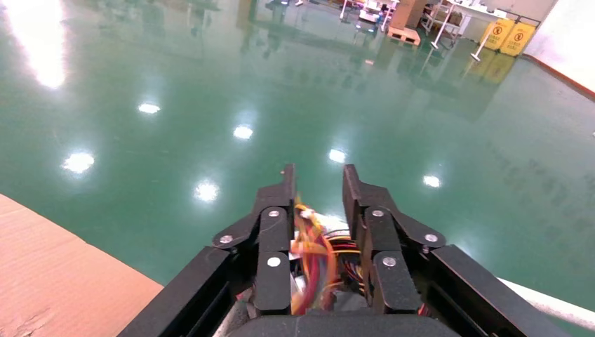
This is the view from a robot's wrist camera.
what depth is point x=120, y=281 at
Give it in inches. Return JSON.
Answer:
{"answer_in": 14.8}
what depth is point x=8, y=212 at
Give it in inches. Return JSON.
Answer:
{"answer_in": 16.0}
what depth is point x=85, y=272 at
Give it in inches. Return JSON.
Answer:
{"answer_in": 14.6}
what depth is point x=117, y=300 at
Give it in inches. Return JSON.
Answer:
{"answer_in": 13.9}
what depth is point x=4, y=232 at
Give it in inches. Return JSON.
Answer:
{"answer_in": 14.9}
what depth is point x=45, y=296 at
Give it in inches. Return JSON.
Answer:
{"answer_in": 12.8}
